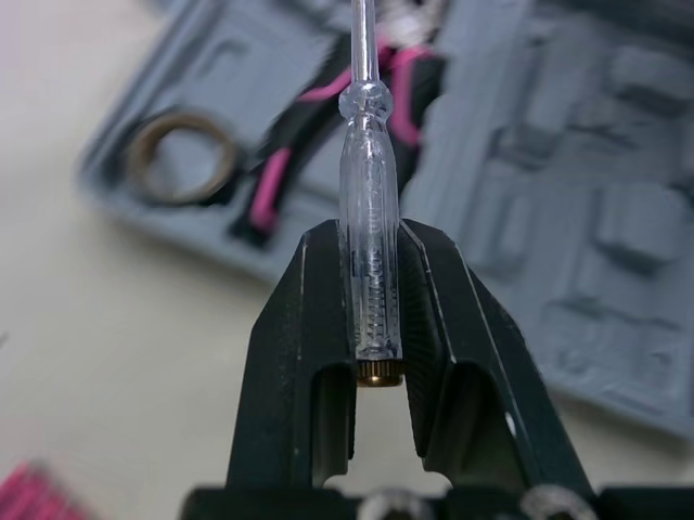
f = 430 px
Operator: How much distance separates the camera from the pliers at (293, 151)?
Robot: 174 mm
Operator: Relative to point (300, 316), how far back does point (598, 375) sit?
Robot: 82 mm
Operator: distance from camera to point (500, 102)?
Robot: 183 mm
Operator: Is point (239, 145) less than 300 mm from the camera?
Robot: yes
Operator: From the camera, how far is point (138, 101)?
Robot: 181 mm
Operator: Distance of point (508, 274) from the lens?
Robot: 158 mm
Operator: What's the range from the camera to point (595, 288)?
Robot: 156 mm
